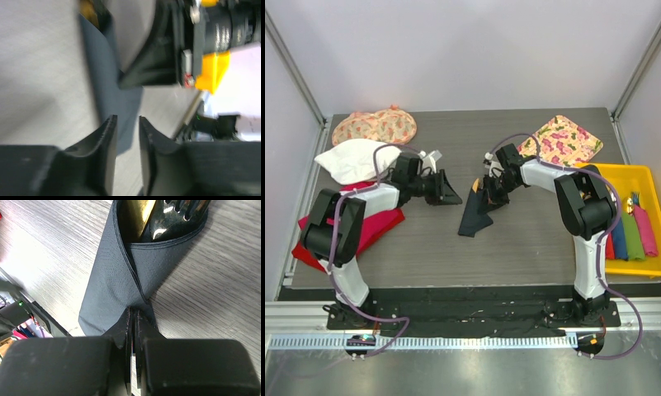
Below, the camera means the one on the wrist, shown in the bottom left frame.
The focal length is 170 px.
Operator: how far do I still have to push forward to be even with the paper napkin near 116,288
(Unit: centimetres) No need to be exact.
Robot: 1
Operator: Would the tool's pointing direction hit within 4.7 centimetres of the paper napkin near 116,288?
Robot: yes
